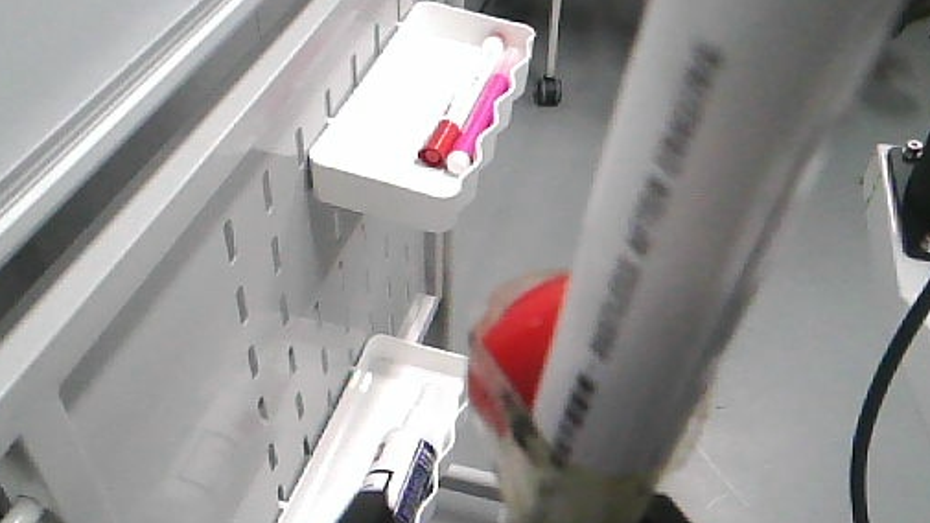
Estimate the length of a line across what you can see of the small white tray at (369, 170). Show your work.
True size ≈ 9.1 cm
Opposite edges: (362, 83), (493, 145)
Size in pixels = √((493 − 362)² + (145 − 83)²) = 145 px
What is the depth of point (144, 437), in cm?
37.5
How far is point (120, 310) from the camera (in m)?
0.336
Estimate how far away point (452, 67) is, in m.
0.590
